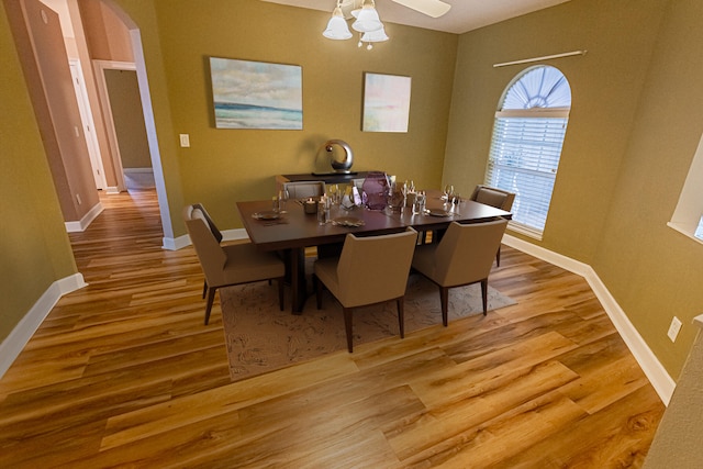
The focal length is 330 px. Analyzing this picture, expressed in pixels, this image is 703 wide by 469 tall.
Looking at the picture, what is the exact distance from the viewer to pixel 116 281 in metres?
2.98

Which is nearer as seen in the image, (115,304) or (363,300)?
(363,300)

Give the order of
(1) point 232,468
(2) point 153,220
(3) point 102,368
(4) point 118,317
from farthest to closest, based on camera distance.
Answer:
(2) point 153,220 → (4) point 118,317 → (3) point 102,368 → (1) point 232,468

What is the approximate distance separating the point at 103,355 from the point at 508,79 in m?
4.73

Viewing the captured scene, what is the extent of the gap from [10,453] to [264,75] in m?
3.59

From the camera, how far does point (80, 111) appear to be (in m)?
5.69

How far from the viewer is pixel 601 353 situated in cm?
224

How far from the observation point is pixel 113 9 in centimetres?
279

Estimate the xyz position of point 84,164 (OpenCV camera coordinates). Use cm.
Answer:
(-387, -102, 477)

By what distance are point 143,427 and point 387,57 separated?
4.42 meters

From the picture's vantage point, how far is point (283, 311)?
2586 mm

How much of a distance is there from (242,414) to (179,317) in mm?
1113

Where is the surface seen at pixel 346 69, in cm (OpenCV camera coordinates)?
(-6, -205, 410)

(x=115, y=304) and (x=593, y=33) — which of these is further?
(x=593, y=33)

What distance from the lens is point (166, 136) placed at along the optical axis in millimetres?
3445

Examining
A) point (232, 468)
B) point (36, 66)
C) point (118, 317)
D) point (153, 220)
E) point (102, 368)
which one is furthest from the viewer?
point (153, 220)

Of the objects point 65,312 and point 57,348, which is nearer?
point 57,348

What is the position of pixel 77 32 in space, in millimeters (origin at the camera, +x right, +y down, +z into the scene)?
(-4418, -3258, 5305)

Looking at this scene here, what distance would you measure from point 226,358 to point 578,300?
115 inches

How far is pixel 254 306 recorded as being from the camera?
265 centimetres

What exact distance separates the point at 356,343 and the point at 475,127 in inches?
141

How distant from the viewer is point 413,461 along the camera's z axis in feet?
4.83

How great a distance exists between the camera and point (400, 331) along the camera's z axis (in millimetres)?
2316
